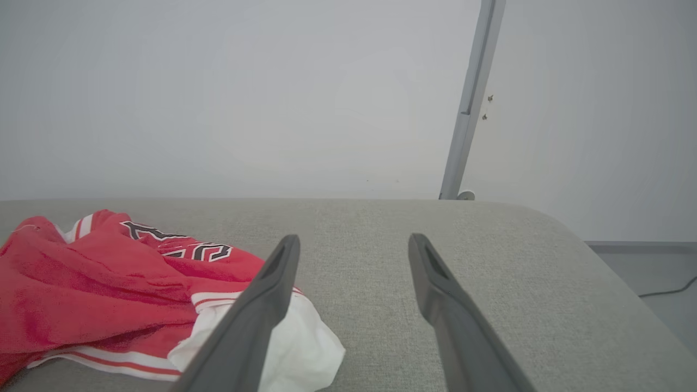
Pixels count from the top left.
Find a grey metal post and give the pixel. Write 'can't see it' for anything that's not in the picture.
(x=469, y=109)
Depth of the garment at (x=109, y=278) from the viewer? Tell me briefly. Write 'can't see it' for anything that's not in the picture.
About 0.213 metres.
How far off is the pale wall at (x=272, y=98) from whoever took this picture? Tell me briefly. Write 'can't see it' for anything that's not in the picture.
Estimated at 0.507 metres.
